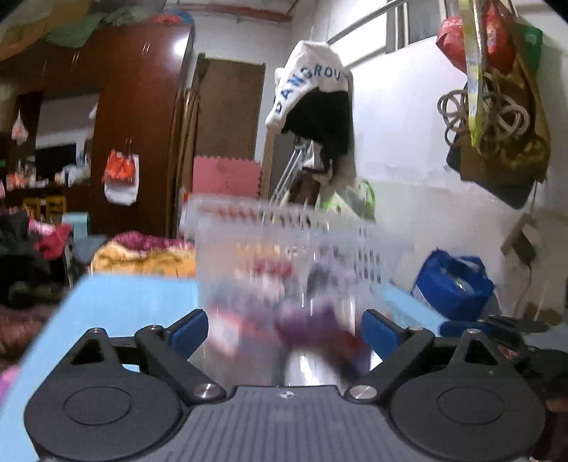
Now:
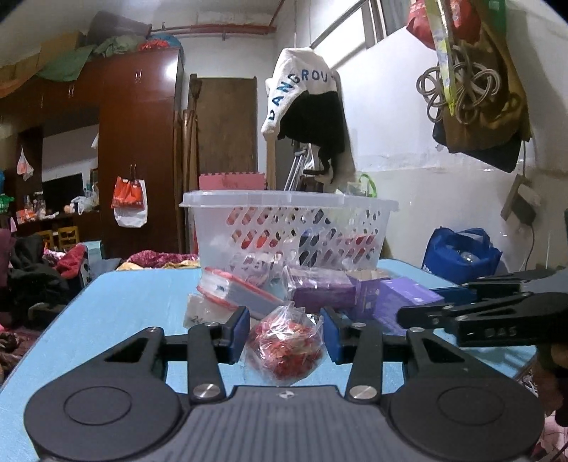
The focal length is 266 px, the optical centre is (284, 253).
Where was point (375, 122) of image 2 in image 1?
[384, 130]
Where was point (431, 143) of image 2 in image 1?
[440, 163]
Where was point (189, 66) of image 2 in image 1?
[199, 45]
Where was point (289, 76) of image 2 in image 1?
[302, 70]
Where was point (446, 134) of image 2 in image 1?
[461, 161]
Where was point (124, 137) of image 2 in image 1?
[123, 110]
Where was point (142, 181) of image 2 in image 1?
[136, 157]
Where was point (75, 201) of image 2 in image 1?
[66, 170]
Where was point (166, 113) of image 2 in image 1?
[169, 91]
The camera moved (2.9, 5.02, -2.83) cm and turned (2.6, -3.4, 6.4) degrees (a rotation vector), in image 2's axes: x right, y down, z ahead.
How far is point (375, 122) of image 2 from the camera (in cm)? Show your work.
Same point in image 1: (384, 130)
Lens distortion: too large to triangulate
Depth ≈ 111.3 cm
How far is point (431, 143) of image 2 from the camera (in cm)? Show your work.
Same point in image 1: (440, 163)
Lens distortion: too large to triangulate
Depth ≈ 80.8 cm
